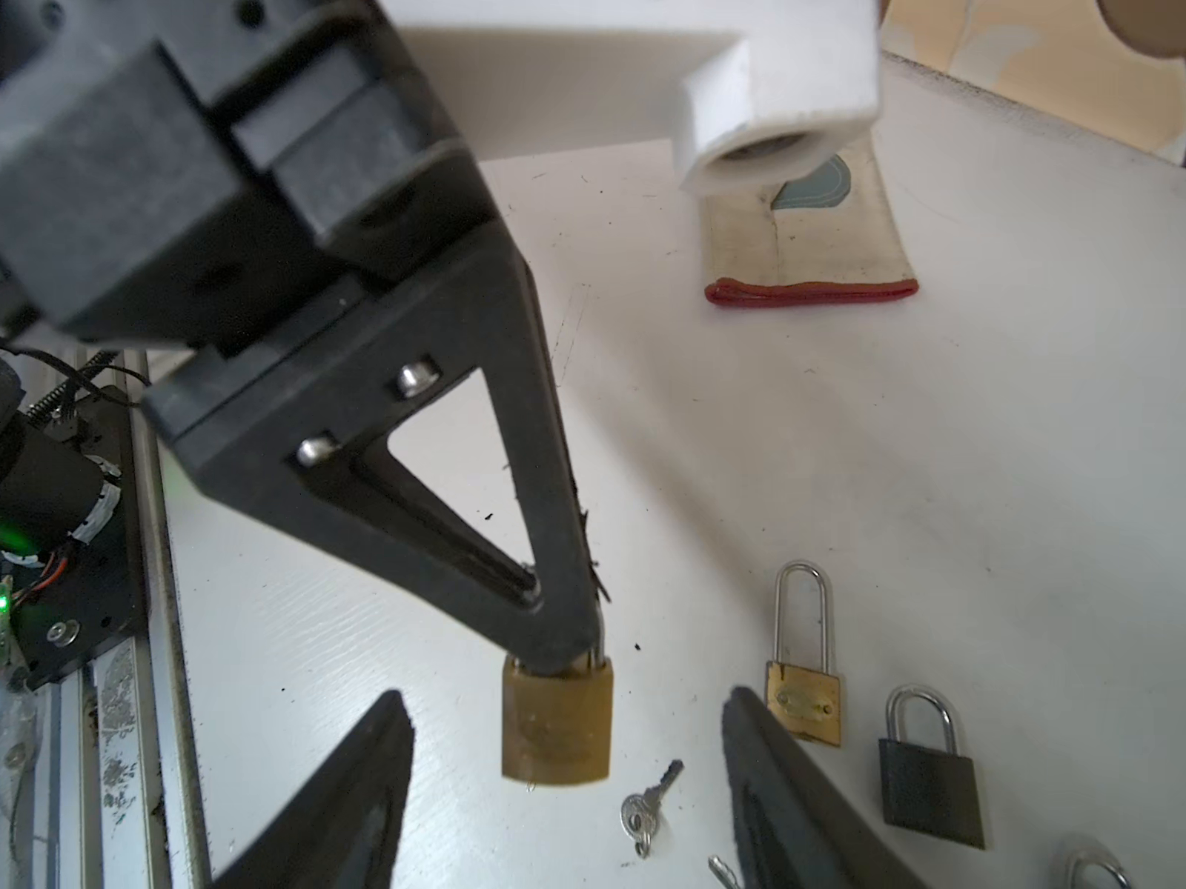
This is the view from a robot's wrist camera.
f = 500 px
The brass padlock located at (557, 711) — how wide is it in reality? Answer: ~2.4 cm
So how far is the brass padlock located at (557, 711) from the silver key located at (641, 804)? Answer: ~14.5 cm
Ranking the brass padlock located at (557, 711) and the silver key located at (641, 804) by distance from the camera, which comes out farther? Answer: the silver key
